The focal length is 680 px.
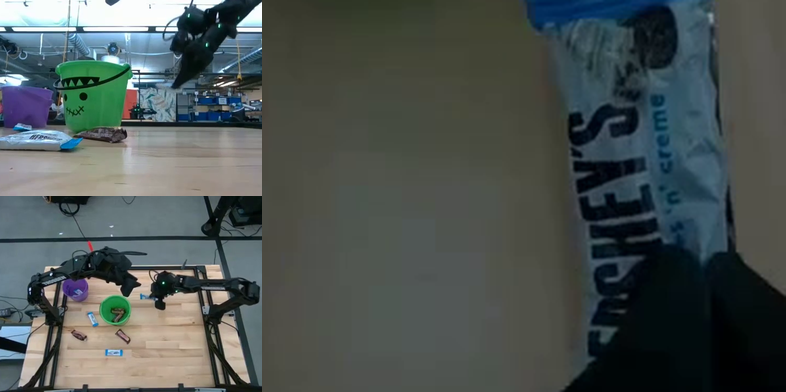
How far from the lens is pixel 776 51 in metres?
0.233

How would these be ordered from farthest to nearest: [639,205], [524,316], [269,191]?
[269,191] → [524,316] → [639,205]

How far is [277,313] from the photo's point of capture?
231mm

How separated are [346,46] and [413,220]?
0.231 ft

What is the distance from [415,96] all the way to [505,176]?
0.044 m

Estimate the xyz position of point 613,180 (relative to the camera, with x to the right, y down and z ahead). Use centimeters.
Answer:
(1.5, -0.3, 11.0)

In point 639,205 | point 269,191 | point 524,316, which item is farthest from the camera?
point 269,191

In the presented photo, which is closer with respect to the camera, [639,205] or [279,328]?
[639,205]

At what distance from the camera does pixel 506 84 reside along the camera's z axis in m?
0.242

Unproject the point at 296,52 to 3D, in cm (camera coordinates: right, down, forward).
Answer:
(-8.0, -5.1, 25.6)

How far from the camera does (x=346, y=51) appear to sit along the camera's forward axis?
9.99 inches

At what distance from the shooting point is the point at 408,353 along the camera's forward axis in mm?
222

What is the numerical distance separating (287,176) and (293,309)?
0.045m

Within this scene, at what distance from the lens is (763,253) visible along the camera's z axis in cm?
21.4

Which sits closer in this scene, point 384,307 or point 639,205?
point 639,205

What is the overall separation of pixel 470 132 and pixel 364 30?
0.057m

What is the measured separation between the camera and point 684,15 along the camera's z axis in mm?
109

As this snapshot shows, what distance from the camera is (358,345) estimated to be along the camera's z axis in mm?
225

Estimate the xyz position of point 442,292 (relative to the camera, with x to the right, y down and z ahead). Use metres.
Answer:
(-0.025, 0.031, 0.226)

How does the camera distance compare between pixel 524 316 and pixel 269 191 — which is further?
pixel 269 191

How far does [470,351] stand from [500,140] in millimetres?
70

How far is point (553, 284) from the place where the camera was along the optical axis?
0.221 m

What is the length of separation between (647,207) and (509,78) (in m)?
0.144
